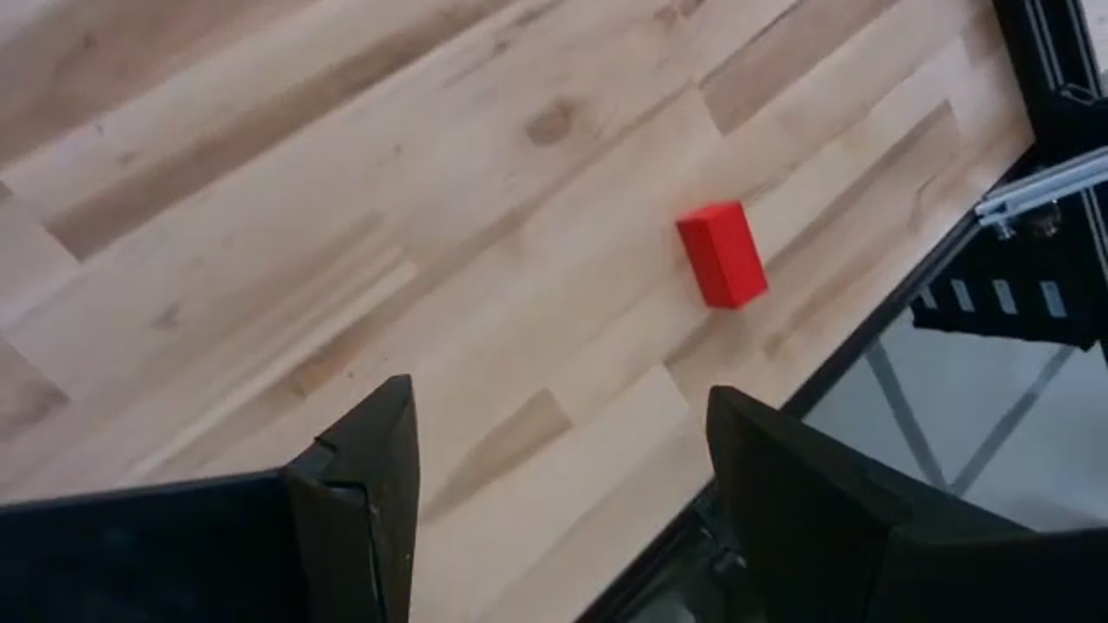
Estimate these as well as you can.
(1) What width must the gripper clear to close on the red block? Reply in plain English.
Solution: Roughly 3.8 cm.
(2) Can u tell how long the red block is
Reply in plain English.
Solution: Roughly 6.2 cm.
